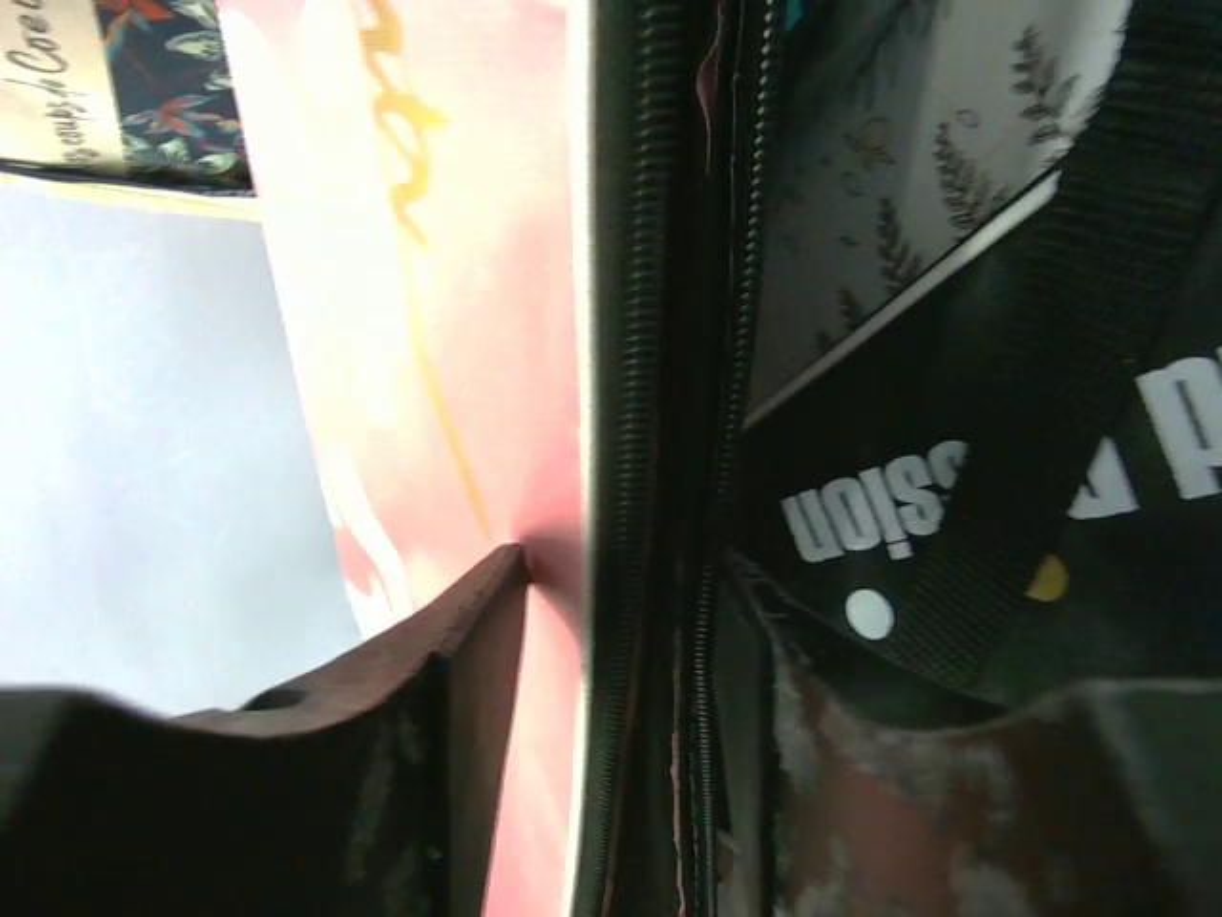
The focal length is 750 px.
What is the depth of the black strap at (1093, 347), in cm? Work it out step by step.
True size ≈ 2.0 cm
Opposite edges: (1015, 313), (1141, 368)
Apparent size = sqrt((1141 - 1015)^2 + (368 - 313)^2) = 137 px
Depth = focal length * true size / apparent size = 750 * 2.0 / 137 = 10.9 cm
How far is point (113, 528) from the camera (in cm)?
67.2
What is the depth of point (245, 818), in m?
0.047
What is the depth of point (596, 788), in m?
0.140
